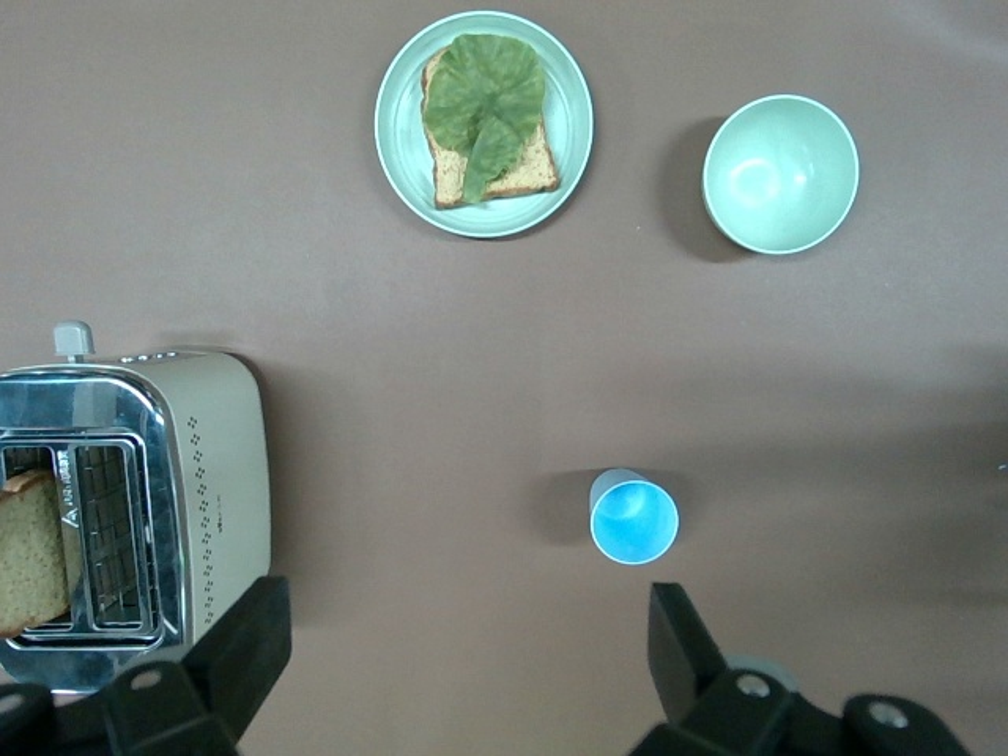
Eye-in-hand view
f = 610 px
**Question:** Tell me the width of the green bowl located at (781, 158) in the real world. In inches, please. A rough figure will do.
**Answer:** about 5 inches

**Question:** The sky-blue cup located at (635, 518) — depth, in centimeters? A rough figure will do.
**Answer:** about 59 centimeters

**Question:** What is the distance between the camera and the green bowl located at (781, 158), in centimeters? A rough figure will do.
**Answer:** about 56 centimeters

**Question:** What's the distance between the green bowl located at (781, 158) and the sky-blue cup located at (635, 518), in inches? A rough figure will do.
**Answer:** about 14 inches

